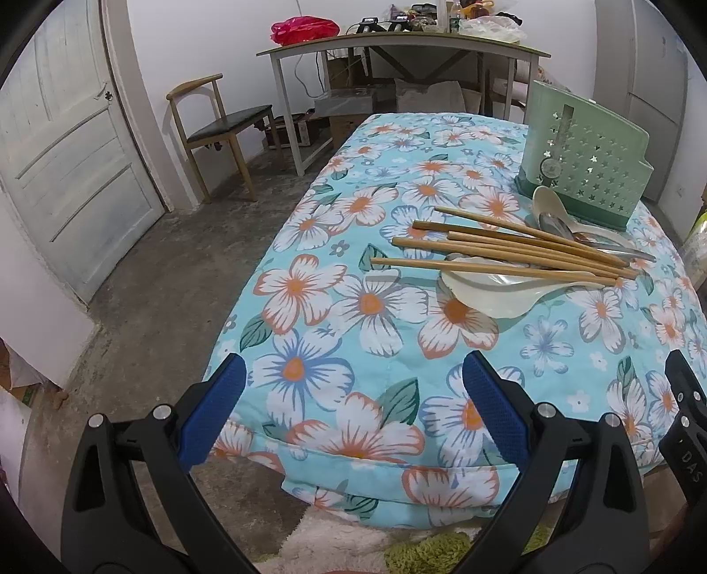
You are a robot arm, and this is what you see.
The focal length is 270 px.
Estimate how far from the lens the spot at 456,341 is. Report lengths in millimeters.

166mm.

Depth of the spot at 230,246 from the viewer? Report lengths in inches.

41.8in.

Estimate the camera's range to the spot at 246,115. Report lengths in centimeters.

111.5cm.

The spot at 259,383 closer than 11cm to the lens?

No.

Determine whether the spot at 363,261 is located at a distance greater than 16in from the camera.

No.

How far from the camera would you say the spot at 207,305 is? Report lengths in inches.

34.0in.

